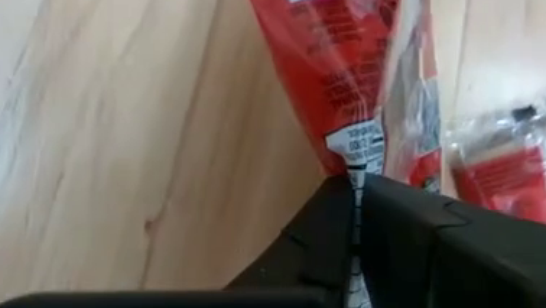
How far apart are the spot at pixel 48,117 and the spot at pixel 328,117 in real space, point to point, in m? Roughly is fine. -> 0.10
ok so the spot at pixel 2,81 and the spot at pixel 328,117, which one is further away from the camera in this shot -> spot at pixel 2,81
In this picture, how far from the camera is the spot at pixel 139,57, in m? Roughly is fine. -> 0.17
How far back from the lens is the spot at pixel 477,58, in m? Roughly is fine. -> 0.24
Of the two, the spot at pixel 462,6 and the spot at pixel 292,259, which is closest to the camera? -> spot at pixel 292,259
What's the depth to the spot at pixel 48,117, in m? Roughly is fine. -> 0.16
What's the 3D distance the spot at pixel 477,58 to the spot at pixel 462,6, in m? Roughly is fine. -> 0.03
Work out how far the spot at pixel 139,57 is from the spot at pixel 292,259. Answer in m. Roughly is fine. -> 0.12
